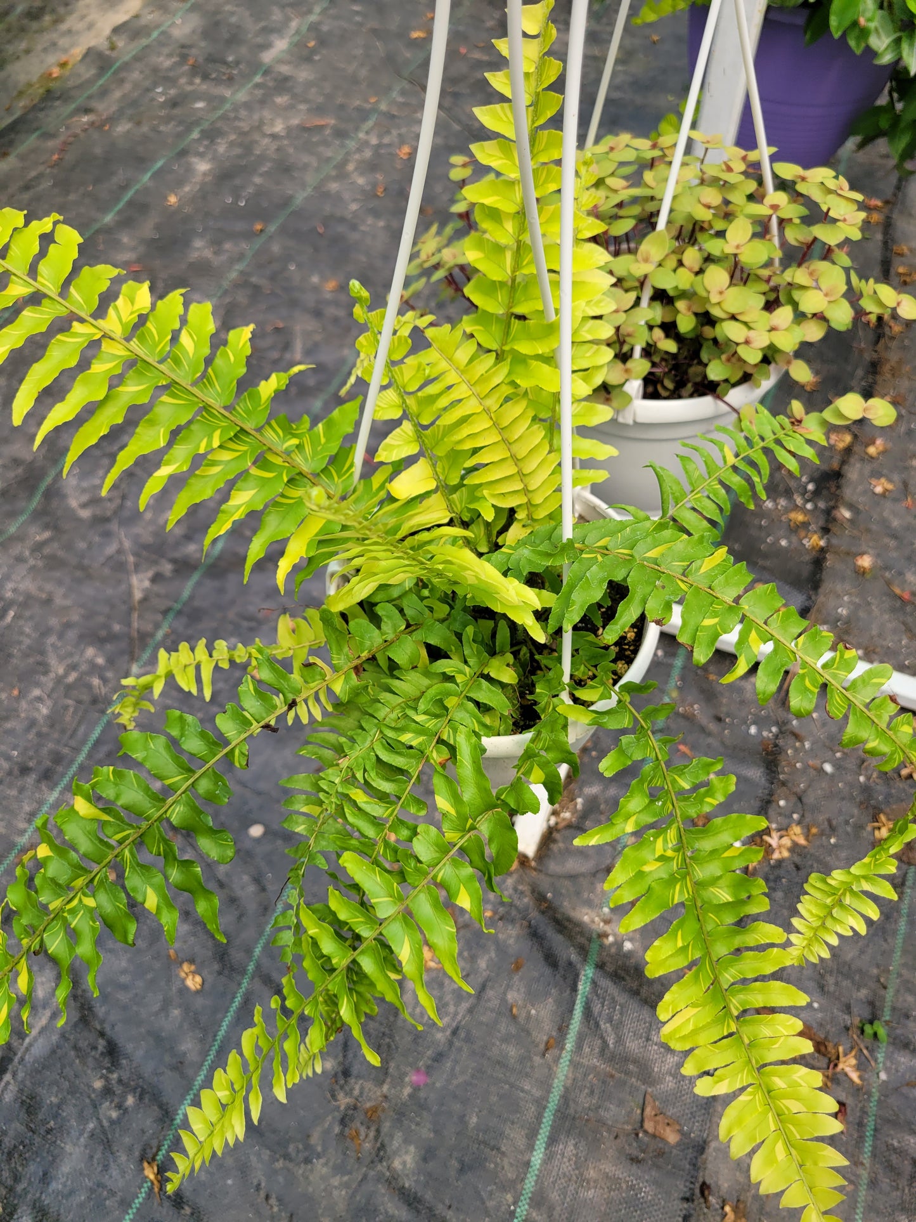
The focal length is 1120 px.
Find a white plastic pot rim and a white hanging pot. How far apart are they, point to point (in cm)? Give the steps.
White plastic pot rim: at (632, 676), depth: about 60.6 cm
White hanging pot: at (578, 731), depth: about 61.6 cm
Difference in the image plane: about 4.2 cm
Depth difference = 61.6 - 60.6 = 1.0 cm
Total distance = sqrt(difference in the image plane^2 + depth difference^2) = sqrt(4.2^2 + 1.0^2) = 4.3 cm
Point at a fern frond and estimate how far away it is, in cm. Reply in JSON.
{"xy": [378, 852], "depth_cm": 52.2}
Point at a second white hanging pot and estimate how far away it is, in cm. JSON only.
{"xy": [662, 439], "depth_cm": 77.0}
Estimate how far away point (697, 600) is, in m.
0.515
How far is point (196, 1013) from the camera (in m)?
0.753
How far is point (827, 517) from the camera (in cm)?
91.7
